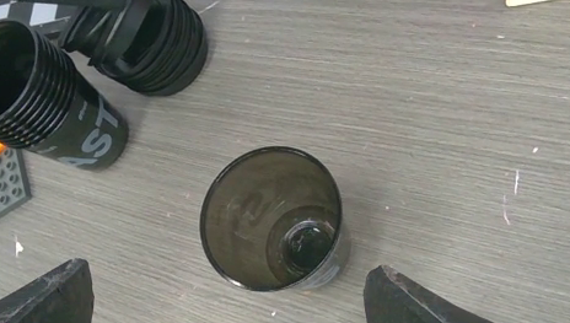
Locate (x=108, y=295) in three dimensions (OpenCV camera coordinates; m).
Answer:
(-0.151, 0.115, 0.436)

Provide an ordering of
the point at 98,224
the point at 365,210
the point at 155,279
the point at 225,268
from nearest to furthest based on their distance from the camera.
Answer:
the point at 225,268 < the point at 365,210 < the point at 155,279 < the point at 98,224

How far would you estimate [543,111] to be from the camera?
379 mm

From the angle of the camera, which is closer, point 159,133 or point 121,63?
point 121,63

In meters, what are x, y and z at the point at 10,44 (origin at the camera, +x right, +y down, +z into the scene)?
(-0.214, -0.091, 0.405)

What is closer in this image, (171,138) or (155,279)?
(155,279)

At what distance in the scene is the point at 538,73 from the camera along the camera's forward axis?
39.0cm

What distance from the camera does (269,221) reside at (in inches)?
14.82

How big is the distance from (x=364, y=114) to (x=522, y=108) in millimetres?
109

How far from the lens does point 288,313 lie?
0.38 metres

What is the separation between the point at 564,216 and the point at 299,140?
192 millimetres

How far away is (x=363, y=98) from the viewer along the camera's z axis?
427 mm

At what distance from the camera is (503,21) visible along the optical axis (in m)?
0.41

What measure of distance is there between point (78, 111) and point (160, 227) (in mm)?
116

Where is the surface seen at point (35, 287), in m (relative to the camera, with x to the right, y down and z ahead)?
(-0.057, 0.029, 0.115)

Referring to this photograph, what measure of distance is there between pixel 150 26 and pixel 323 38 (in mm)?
144

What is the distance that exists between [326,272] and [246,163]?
82 millimetres

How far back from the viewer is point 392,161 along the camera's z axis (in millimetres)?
400

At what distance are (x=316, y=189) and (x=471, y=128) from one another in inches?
4.82

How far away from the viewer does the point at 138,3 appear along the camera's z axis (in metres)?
0.42

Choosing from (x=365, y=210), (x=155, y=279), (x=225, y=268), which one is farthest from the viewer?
(x=155, y=279)

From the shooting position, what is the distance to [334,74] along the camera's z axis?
443mm

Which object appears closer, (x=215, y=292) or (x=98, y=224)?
(x=215, y=292)
